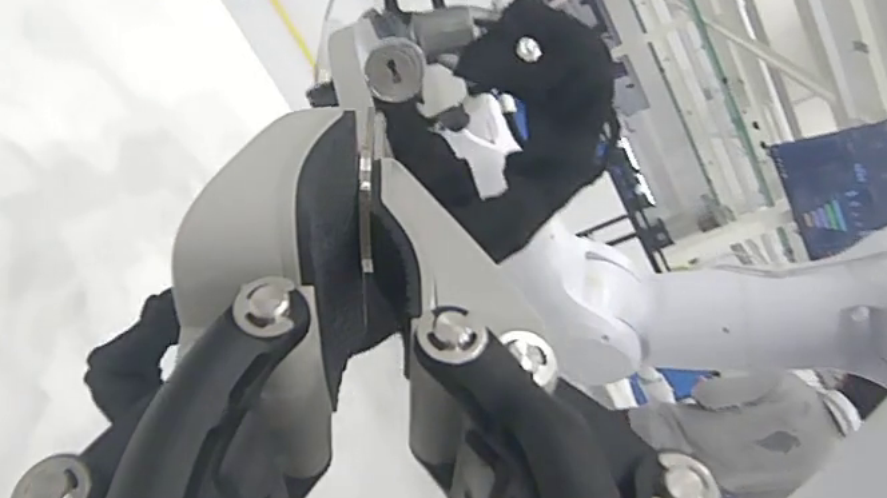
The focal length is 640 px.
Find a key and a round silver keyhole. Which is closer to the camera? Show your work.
Key: pixel (364, 198), depth ≈ 13.0 cm
Round silver keyhole: pixel (393, 71), depth ≈ 20.5 cm
Compare the depths: 13.0 < 20.5
Answer: key
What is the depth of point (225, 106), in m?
0.623
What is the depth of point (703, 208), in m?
5.410
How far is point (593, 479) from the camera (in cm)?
6.9
